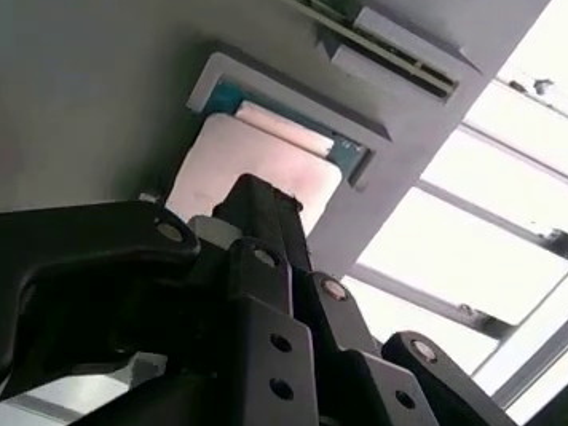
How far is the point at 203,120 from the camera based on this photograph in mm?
180

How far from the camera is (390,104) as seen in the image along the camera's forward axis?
0.188 metres

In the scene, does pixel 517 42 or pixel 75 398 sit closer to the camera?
pixel 517 42

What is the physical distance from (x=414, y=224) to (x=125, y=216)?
5.09 inches

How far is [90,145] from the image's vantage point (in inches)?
7.51

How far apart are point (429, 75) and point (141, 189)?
0.094m

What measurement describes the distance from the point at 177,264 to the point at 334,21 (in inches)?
2.90

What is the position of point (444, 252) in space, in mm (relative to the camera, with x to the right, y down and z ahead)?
(55, 14, 224)

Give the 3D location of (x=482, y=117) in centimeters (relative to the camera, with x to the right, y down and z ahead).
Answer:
(6.0, -2.9, 20.1)

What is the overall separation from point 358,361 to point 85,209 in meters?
0.052

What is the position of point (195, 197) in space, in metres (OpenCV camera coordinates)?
(-0.026, -0.005, 0.184)

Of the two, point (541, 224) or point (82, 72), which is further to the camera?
point (541, 224)

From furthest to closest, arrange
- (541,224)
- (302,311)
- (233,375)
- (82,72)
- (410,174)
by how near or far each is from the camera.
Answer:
(541,224) > (410,174) > (82,72) > (302,311) > (233,375)

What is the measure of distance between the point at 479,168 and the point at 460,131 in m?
0.015

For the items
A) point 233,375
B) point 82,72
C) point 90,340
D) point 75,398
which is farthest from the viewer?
point 75,398

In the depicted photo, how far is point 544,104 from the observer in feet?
0.659

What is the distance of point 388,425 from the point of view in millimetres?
86

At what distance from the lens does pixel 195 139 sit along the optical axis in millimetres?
179

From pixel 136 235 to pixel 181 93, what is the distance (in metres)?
0.089

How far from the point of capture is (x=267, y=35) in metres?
0.178

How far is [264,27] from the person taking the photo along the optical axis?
177 millimetres

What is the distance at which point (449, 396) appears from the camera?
4.30 inches

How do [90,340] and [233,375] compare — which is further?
[90,340]
